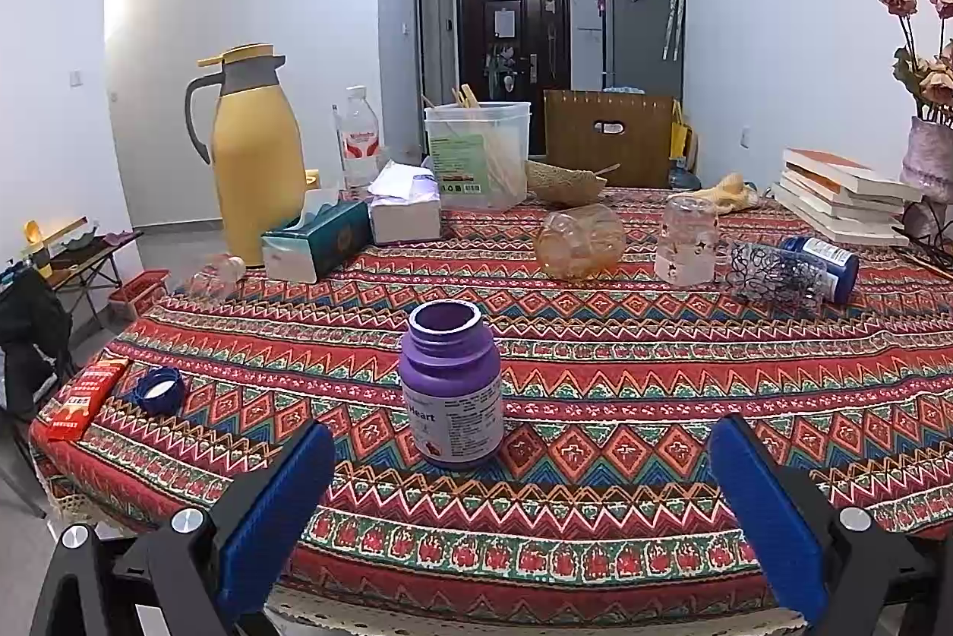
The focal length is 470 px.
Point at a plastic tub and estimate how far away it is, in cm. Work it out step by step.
Position in the image: (479, 148)
Opposite edges: (477, 107), (477, 209)
Size in the image = 209 - 107 = 102 px
Real size ~ 16.8 cm
Distance = focal length * real size / size in the image = 470 * 16.8 / 102 = 77.4 cm
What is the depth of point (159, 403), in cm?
30.3
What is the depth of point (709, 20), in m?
2.208
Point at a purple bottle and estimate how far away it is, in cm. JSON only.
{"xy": [449, 357], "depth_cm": 25.5}
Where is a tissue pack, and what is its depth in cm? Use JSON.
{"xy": [302, 251], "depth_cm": 51.7}
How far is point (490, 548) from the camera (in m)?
0.231
